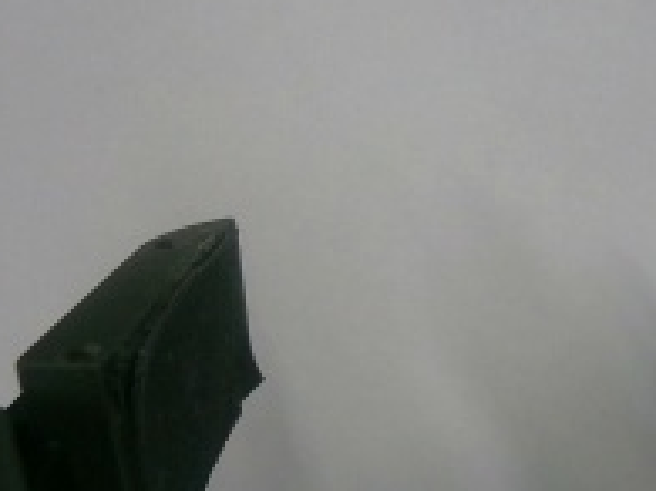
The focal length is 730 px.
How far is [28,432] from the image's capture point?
0.075 meters

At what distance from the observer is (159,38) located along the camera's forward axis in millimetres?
205

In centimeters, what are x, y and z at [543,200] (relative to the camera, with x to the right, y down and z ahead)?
(4.5, -0.9, 14.7)

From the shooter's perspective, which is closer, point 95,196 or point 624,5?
point 624,5

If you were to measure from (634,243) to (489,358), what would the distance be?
37 millimetres

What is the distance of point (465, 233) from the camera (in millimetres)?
150

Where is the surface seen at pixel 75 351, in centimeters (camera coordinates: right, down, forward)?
(-2.4, 1.0, 7.5)

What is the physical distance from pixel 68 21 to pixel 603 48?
147 mm

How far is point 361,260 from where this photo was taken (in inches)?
6.12

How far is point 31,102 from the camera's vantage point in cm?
21.1

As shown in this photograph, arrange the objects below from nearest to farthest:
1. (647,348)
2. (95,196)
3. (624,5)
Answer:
(647,348), (624,5), (95,196)

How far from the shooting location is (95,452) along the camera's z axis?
74 mm

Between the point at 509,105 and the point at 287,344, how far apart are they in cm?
7.1

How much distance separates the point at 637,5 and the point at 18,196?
157 mm

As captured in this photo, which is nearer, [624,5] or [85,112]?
[624,5]

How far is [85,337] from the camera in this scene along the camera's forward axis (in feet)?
0.252

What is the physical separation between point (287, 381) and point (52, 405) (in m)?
0.080

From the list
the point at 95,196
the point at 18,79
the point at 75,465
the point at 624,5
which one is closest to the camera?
the point at 75,465

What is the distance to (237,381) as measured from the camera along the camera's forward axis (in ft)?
0.334

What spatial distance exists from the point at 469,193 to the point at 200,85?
0.256ft

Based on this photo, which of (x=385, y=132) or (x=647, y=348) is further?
(x=385, y=132)

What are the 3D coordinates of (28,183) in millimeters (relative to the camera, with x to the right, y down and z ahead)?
(-73, -15, 199)

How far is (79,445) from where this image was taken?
0.074 metres
